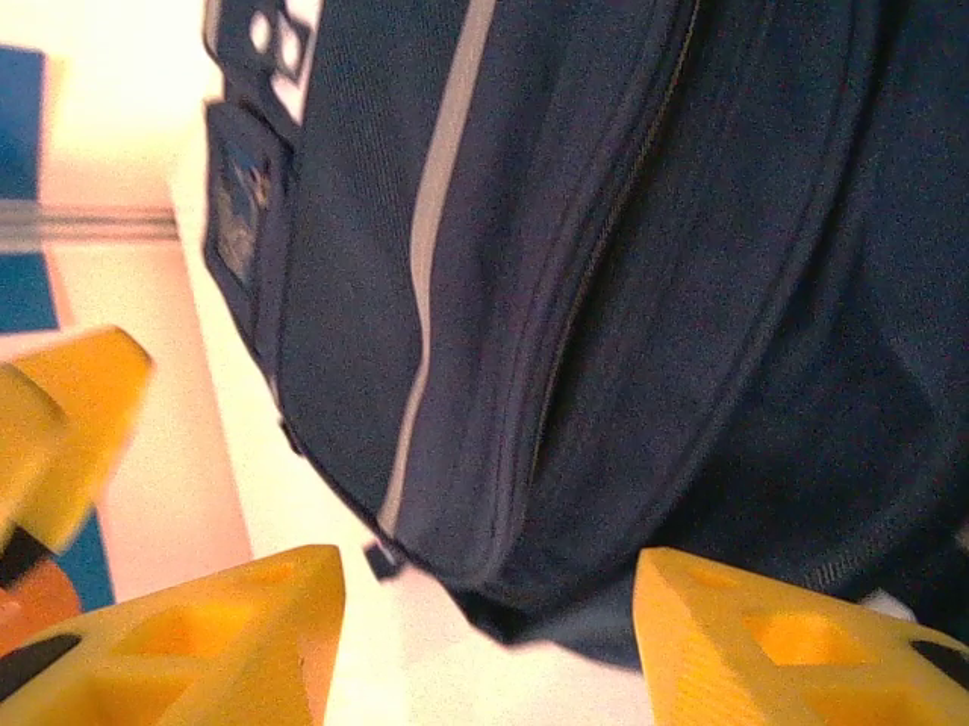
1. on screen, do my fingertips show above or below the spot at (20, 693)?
above
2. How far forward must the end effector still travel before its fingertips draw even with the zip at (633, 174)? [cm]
around 7.0 centimetres
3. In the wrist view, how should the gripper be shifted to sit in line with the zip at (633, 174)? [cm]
3.2 centimetres right and 5.0 centimetres up
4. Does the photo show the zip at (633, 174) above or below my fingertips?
above
